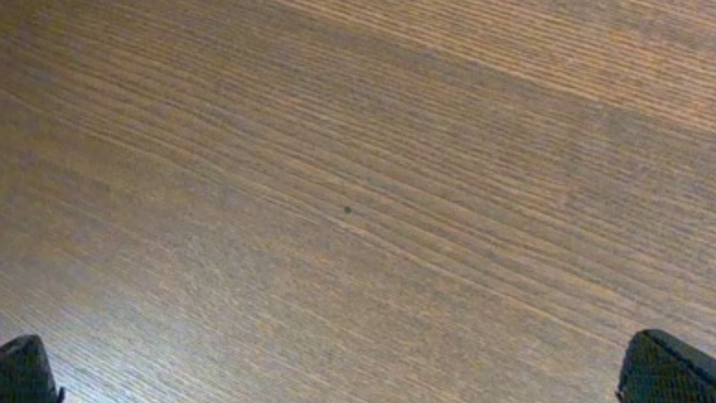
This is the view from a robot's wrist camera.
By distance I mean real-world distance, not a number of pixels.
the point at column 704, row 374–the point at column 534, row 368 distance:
22.3 cm
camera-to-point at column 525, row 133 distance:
29.2 cm
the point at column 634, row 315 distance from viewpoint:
28.1 cm
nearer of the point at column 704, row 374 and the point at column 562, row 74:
the point at column 704, row 374
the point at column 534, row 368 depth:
29.1 cm
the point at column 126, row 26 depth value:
34.5 cm
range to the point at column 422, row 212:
30.3 cm
